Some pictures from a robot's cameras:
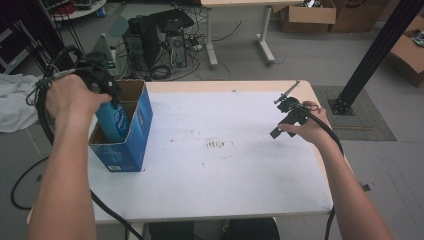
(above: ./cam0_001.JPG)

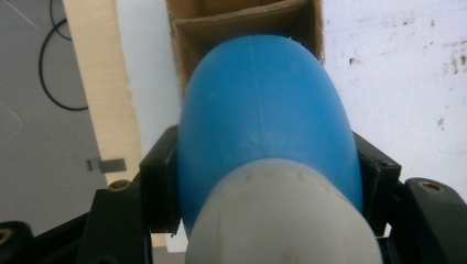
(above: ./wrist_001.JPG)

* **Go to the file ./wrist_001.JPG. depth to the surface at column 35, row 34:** 1031 millimetres.
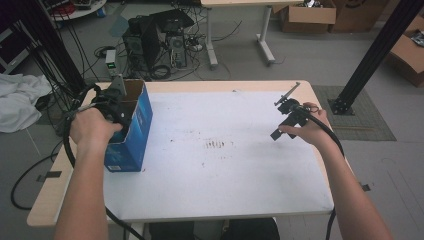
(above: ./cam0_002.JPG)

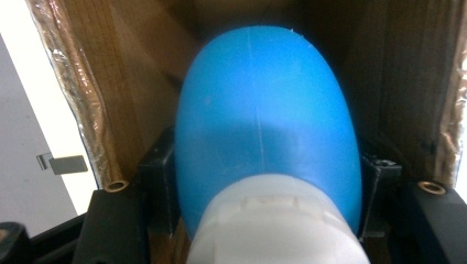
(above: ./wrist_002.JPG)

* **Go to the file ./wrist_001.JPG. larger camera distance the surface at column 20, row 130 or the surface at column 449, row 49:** The surface at column 20, row 130.
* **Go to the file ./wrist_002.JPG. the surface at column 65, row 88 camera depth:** 63 millimetres.
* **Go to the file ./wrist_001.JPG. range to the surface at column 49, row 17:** 1011 millimetres.
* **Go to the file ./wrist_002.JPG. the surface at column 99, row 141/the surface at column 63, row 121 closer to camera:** The surface at column 99, row 141.
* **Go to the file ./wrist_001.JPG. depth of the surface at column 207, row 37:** 186 millimetres.
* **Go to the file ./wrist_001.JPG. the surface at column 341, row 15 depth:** 298 millimetres.
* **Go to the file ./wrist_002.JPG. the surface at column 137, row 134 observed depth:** 78 millimetres.
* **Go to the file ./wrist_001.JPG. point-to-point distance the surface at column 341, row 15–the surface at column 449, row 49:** 141 millimetres.
